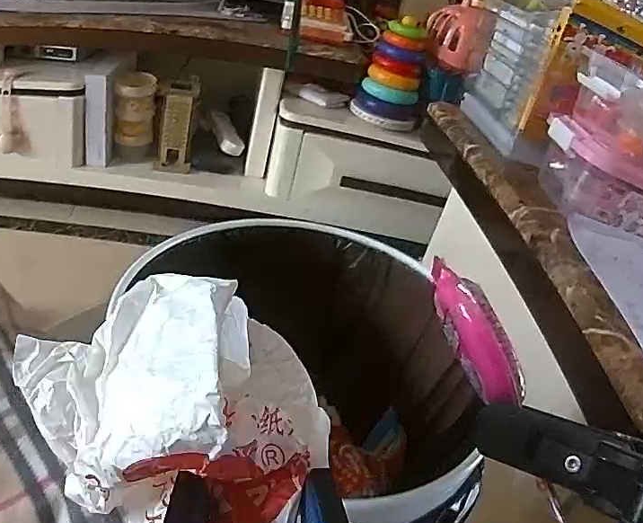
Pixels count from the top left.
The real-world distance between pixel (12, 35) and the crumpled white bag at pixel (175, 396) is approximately 111.1 centimetres.
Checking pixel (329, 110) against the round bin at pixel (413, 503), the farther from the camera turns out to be pixel (329, 110).
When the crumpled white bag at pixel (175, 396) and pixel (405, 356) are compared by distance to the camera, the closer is the crumpled white bag at pixel (175, 396).
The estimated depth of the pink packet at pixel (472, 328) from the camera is 17.9 centimetres.
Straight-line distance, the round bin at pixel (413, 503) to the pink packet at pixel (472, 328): 7.4 centimetres.
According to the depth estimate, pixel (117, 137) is 111.2 centimetres from the camera.
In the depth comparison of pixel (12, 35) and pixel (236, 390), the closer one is pixel (236, 390).
